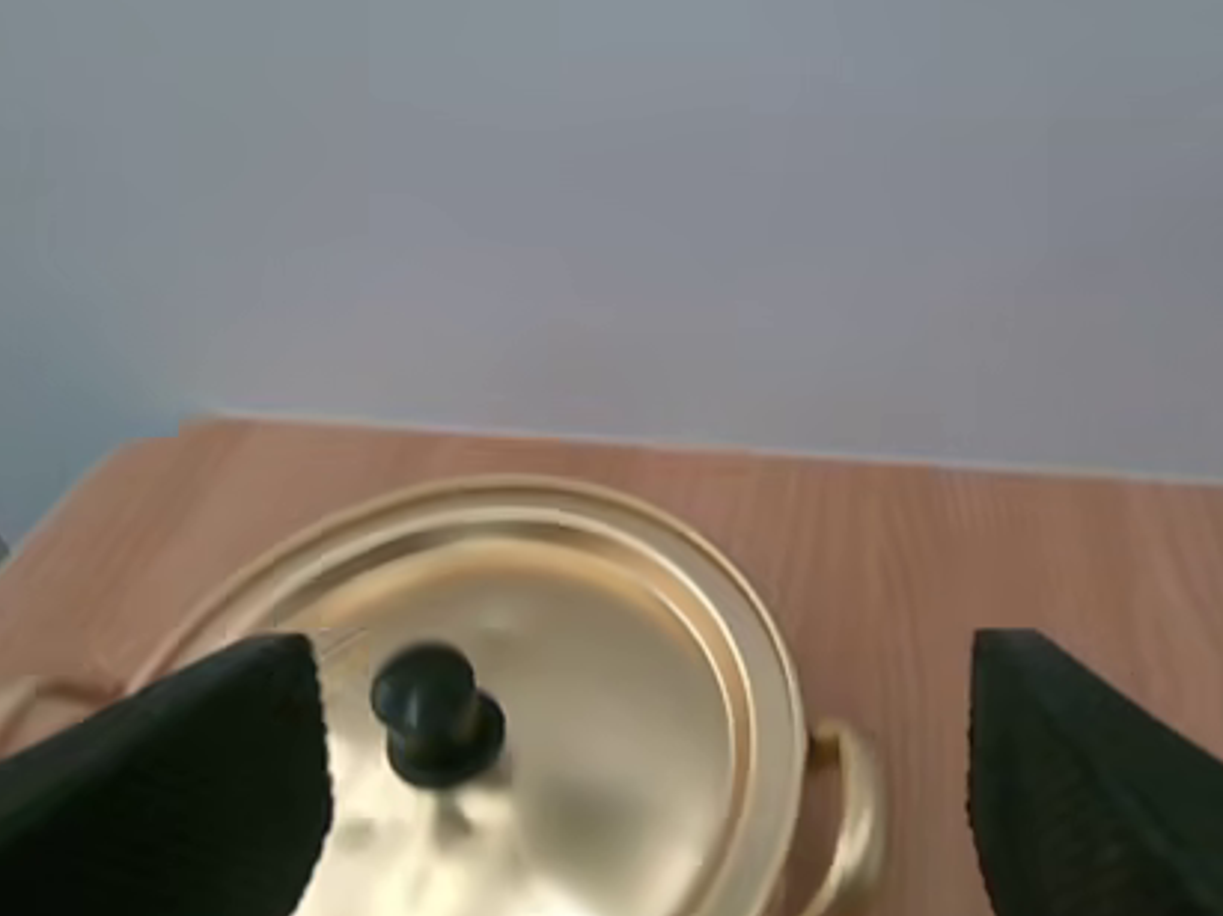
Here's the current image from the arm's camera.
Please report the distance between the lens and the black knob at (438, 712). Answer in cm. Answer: Roughly 24.6 centimetres.
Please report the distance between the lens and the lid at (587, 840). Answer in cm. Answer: Roughly 25.1 centimetres.
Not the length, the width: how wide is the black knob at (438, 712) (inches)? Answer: Roughly 0.9 inches.
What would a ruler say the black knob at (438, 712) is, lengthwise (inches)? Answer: Roughly 1.3 inches.
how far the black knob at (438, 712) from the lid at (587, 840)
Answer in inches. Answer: Roughly 1.7 inches.
